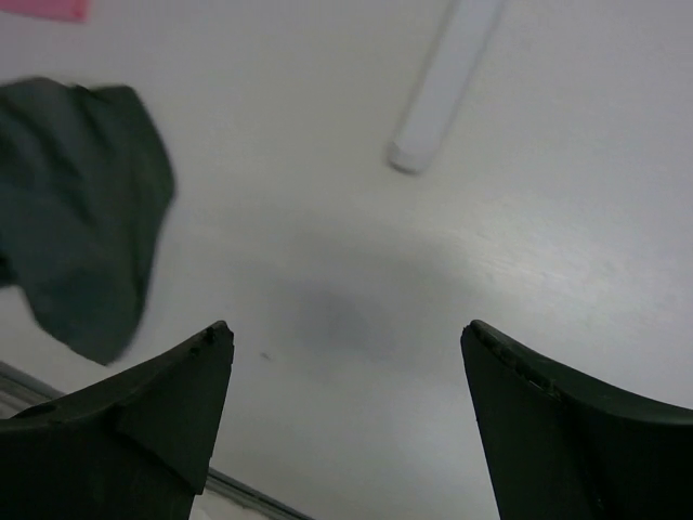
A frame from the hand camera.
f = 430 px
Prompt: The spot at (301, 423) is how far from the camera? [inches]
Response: 14.0 inches

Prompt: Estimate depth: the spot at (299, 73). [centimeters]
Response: 34.6 centimeters

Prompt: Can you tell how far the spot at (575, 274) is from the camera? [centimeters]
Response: 30.9 centimeters

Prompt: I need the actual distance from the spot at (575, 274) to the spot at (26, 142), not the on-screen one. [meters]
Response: 0.455 meters

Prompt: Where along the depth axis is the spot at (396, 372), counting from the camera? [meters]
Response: 0.338 meters

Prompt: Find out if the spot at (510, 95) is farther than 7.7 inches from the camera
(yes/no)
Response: yes

